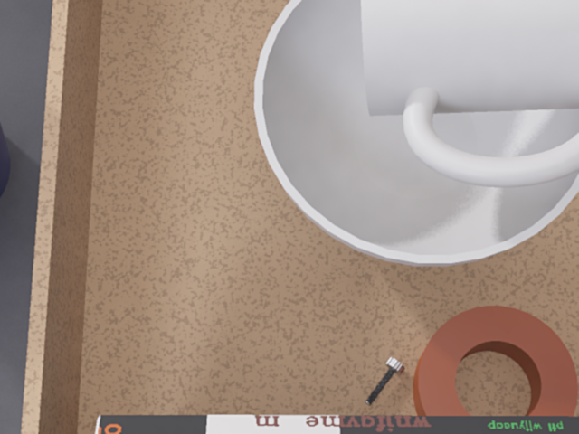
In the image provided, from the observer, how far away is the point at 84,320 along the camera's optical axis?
0.457 metres

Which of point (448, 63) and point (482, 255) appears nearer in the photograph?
point (448, 63)

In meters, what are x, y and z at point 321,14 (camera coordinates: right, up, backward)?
(0.013, 0.081, -0.464)

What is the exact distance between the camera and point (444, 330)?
437 mm

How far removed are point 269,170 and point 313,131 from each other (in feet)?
0.080

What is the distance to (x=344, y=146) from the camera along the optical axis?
476 millimetres

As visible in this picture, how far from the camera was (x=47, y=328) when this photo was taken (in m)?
0.386

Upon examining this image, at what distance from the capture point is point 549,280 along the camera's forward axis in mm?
463

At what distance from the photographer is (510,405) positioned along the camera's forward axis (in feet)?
1.468

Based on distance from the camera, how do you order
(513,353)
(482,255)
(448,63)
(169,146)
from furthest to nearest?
(169,146), (513,353), (482,255), (448,63)

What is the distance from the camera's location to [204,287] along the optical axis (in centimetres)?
46.1

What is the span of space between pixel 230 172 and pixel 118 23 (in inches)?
3.27

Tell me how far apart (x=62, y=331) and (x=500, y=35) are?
0.598ft

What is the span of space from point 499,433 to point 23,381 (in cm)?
19.1

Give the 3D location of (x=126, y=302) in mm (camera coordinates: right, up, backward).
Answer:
(-64, -34, -459)

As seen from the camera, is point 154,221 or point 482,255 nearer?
point 482,255

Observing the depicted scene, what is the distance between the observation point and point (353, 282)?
46.2 centimetres
